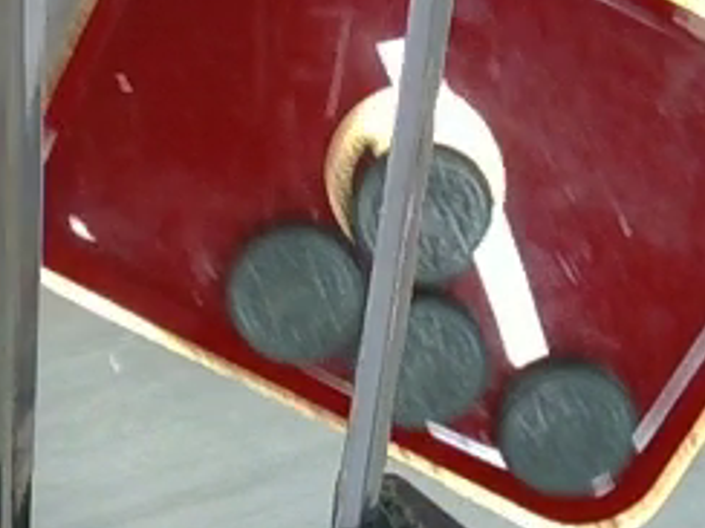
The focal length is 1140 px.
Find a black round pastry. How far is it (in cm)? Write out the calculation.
Pixel: (570, 414)
Opposite edges: (498, 427), (634, 427)
Span in the image = 634 - 498 = 136 px
True span ≈ 4.4 cm
Depth = focal length * true span / span in the image = 1140 * 4.4 / 136 = 36.9 cm
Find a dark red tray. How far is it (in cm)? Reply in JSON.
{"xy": [686, 154], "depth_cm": 35.8}
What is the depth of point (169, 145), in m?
0.37
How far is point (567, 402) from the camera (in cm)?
37.0
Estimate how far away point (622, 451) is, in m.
0.37
